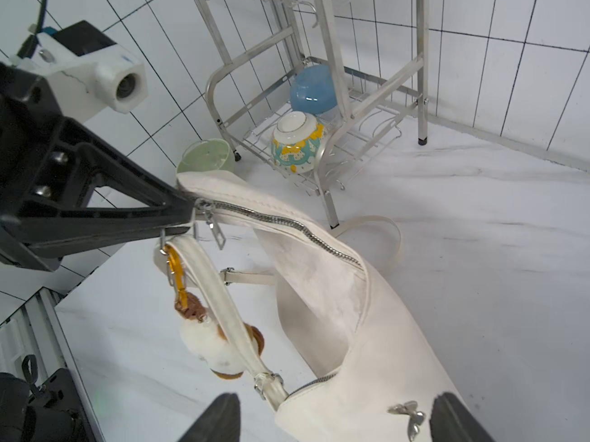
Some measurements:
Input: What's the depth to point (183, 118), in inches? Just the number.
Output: 27.8
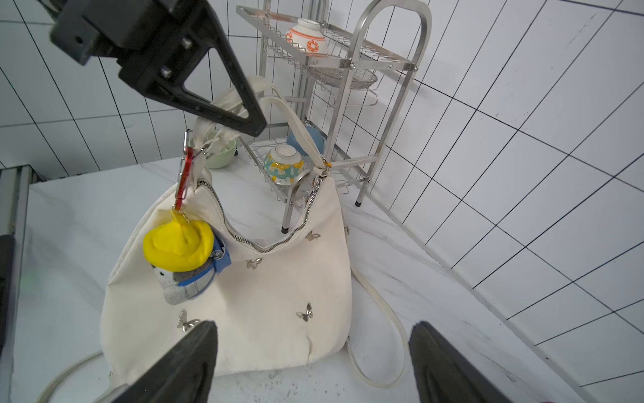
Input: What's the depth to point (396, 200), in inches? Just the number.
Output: 25.7
